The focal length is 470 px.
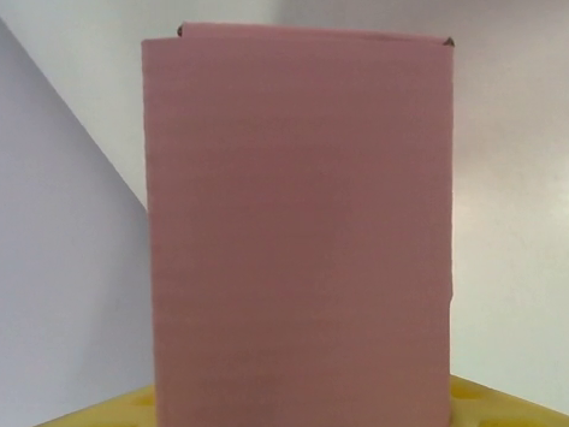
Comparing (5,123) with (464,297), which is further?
(5,123)

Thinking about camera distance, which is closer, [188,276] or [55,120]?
[188,276]

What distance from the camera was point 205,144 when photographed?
63 mm

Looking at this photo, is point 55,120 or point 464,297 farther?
point 55,120

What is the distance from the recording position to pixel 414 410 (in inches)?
2.65

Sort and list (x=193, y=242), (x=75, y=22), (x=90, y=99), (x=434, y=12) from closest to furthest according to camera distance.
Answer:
1. (x=193, y=242)
2. (x=434, y=12)
3. (x=75, y=22)
4. (x=90, y=99)

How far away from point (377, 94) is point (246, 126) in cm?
1.9

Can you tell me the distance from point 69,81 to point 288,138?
59.2 cm

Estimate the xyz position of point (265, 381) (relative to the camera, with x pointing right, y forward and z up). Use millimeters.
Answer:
(-3, 66, -23)

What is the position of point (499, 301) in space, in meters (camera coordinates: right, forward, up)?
(0.101, 0.217, -0.041)

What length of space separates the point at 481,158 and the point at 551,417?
0.118 meters

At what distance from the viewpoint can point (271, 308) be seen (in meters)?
0.065

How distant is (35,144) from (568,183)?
622 millimetres

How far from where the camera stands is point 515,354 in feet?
0.772

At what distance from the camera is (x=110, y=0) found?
33.9 centimetres

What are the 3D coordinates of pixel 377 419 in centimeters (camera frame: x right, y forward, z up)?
(1.3, 6.7, -3.0)

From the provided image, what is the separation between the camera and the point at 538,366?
227 mm

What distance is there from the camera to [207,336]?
0.065 metres

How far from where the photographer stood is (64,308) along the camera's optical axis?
0.615 meters

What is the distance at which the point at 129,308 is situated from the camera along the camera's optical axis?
2.139 feet

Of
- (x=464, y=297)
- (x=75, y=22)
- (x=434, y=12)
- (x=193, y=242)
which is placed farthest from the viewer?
(x=75, y=22)

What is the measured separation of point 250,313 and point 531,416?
46 mm
